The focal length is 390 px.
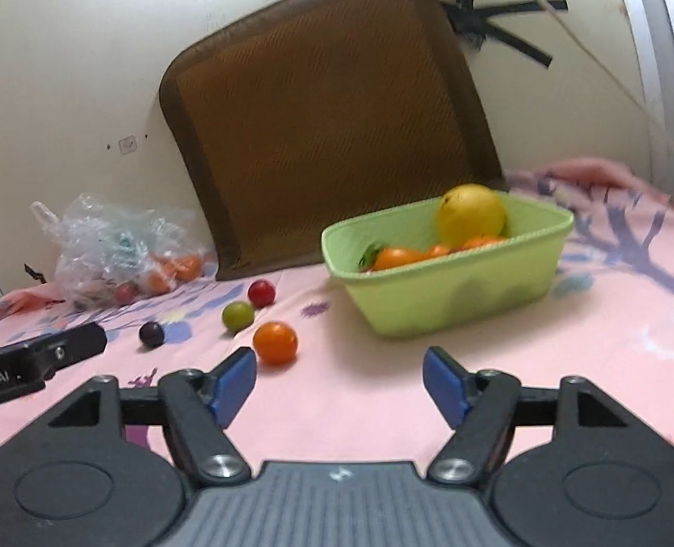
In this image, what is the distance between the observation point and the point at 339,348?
0.257 m

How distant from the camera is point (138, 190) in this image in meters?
0.531

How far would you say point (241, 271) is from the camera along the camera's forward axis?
0.467m

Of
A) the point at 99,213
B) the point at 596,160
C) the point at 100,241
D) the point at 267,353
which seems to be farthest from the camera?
the point at 99,213

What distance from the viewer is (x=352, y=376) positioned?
0.734 ft

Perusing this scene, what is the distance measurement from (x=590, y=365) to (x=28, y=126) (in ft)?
2.749

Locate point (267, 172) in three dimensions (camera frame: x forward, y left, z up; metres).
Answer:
(0.480, 0.089, 0.128)

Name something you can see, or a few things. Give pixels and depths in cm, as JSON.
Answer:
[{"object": "orange fruit", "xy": [275, 342], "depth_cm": 24.8}, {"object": "brown woven mat", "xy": [325, 119], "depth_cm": 44.2}, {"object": "yellow citrus", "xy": [471, 214], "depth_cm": 31.0}, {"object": "light green basket", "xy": [457, 287], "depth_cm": 22.5}, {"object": "red tomato", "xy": [261, 292], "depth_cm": 35.3}]

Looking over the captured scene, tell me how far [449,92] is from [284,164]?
0.221 metres

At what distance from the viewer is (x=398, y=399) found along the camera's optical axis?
0.195m

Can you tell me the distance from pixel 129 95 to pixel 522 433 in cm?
60.7

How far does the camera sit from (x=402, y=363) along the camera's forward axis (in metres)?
0.224

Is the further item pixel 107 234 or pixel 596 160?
pixel 107 234

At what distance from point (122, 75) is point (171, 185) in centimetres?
19.3

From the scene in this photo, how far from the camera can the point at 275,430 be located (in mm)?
194

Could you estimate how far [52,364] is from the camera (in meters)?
0.144

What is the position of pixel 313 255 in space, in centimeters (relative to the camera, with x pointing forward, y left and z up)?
(45.1, 2.7, 2.1)

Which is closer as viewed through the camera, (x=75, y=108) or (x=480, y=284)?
(x=480, y=284)
